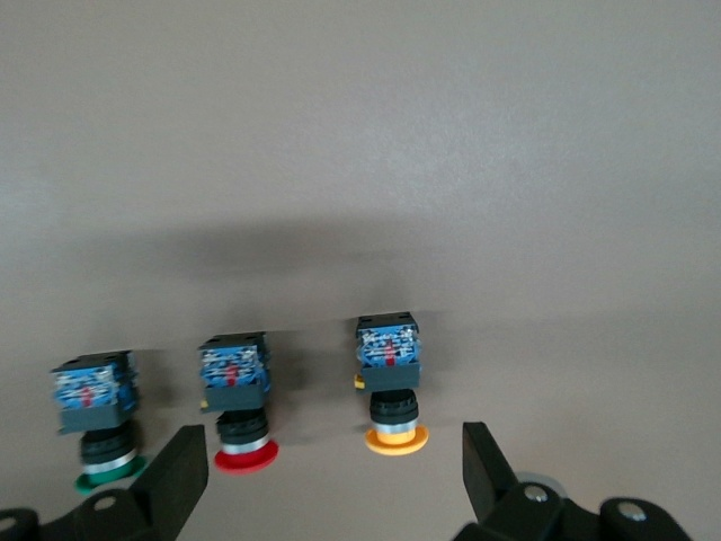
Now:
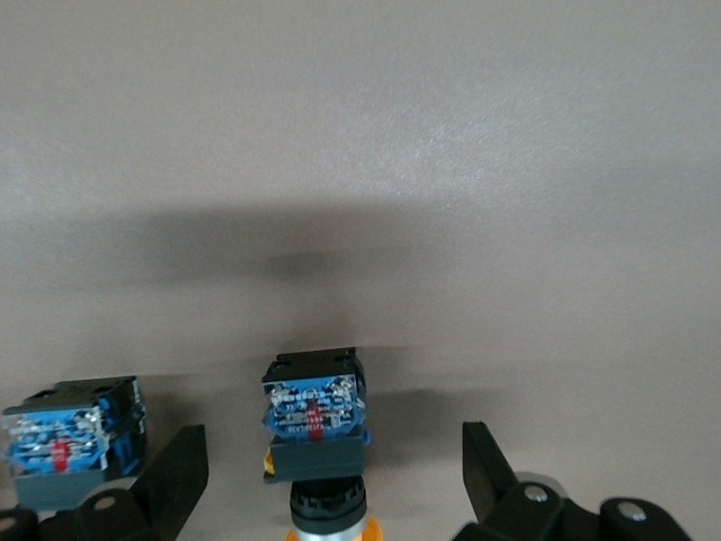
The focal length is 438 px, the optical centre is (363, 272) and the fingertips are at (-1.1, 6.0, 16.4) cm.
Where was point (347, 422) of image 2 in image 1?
[410, 353]
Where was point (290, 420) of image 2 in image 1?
[374, 353]
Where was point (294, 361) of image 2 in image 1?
[373, 319]
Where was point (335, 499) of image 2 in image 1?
[401, 403]
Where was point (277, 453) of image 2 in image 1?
[366, 374]
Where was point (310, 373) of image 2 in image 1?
[386, 324]
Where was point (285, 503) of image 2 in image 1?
[364, 413]
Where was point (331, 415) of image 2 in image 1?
[400, 349]
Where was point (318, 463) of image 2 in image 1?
[391, 380]
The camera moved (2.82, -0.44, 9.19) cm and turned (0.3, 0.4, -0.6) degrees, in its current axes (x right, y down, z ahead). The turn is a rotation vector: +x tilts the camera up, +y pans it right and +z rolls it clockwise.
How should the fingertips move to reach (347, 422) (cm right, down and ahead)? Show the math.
In image 1: (410, 353)
Lens distortion: small
With the camera's turn undone = (410, 353) rotated by (-0.3, -0.4, 0.6) degrees = (406, 356)
Shift in y = 356 − 422 = -66 px
Pixels from centre = 356 − 272 = 84 px
Depth = (focal length × move down − pixels from centre × move ahead) / shift = (438 × (-0.44) − 84 × 9.19) / (-66) = (-192.72 − 771.96) / (-66) = -964.68 / (-66) = 14.6 cm
Right of the camera = (x − centre x) × depth / focal length = (347 − 363) × 14.6 / 438 = -0.5 cm
Down from the camera = (y − centre y) × depth / focal length = (422 − 272) × 14.6 / 438 = 5.0 cm
Offset = (right, down, depth) − fingertips = (-0.5, 5.0, 14.6) − (-1.1, 6.0, 16.4) = (0.6, -1.0, -1.8) cm
Between the fingers? maybe
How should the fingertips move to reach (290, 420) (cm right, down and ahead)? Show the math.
In image 1: (374, 353)
Lens distortion: small
With the camera's turn undone = (374, 353) rotated by (-0.3, -0.4, 0.6) degrees = (370, 355)
Shift in x = 370 − 290 = 80 px
Pixels from centre = 370 − 363 = 7 px
Depth = (focal length × move right − pixels from centre × move ahead) / shift = (438 × 2.82 − 7 × 9.19) / 80 = (1235.16 − 64.33) / 80 = 1170.83 / 80 = 14.6 cm
Right of the camera = (x − centre x) × depth / focal length = (290 − 363) × 14.6 / 438 = -2.4 cm
Down from the camera = (y − centre y) × depth / focal length = (420 − 272) × 14.6 / 438 = 4.9 cm
Offset = (right, down, depth) − fingertips = (-2.4, 4.9, 14.6) − (-1.1, 6.0, 16.4) = (-1.3, -1.1, -1.8) cm
Between the fingers? maybe
